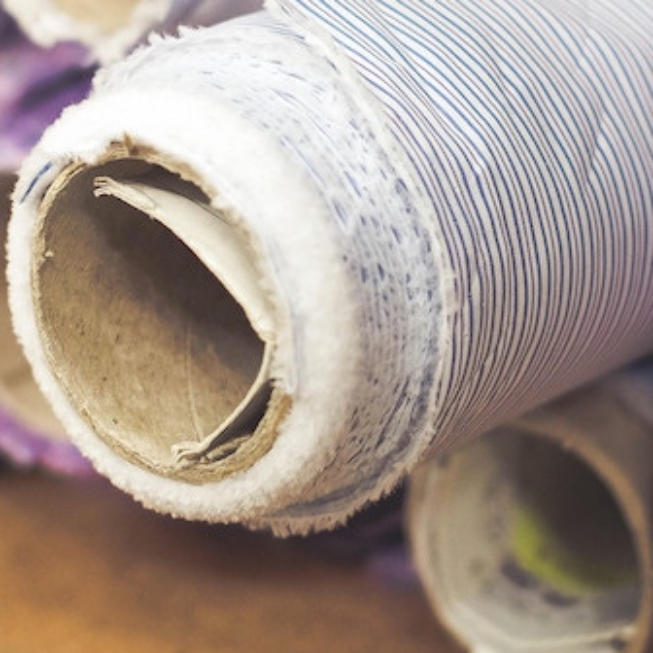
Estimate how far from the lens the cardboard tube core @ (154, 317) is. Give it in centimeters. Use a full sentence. The cardboard tube core @ (154, 317) lies at roughly 43.5 centimetres from the camera.
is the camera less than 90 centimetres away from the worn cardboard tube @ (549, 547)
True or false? true
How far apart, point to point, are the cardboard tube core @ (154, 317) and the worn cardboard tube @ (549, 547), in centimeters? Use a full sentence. The distance separating the cardboard tube core @ (154, 317) and the worn cardboard tube @ (549, 547) is roughly 12.3 centimetres.
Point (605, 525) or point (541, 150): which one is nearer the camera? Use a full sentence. From the camera's viewpoint, the closer of point (605, 525) and point (541, 150) is point (541, 150).
